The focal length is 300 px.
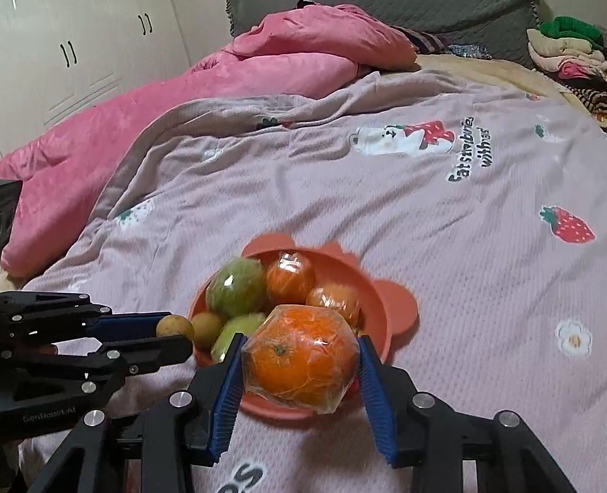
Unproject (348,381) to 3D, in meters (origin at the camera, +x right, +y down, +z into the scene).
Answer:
(0.016, 0.047, 0.097)

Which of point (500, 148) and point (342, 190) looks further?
point (500, 148)

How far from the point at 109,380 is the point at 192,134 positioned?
1.347ft

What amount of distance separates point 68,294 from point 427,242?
287 mm

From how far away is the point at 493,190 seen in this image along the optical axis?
0.924 feet

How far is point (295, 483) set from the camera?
0.425 ft

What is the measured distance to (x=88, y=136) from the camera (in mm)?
400

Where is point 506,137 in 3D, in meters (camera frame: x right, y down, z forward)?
(0.326, -0.183, 0.380)

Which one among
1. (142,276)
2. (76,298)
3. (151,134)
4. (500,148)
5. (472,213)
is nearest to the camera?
(76,298)

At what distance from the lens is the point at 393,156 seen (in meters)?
0.364

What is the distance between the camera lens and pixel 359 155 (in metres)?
0.376

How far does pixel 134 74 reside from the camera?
76.18 inches

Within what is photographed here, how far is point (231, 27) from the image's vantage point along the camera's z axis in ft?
5.835

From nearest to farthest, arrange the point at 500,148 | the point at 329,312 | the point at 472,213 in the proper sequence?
the point at 329,312, the point at 472,213, the point at 500,148

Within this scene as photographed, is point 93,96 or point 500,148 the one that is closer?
point 500,148

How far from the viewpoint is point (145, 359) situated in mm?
130

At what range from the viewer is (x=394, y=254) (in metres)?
0.241

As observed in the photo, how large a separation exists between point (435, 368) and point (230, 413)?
13.6cm

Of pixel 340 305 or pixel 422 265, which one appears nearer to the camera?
pixel 340 305

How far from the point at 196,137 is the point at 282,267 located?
32.0 centimetres

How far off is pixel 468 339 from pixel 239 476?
0.171 m

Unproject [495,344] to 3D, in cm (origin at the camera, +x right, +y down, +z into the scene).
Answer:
(12.8, 6.3, 16.1)

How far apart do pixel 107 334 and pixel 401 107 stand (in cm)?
57.2
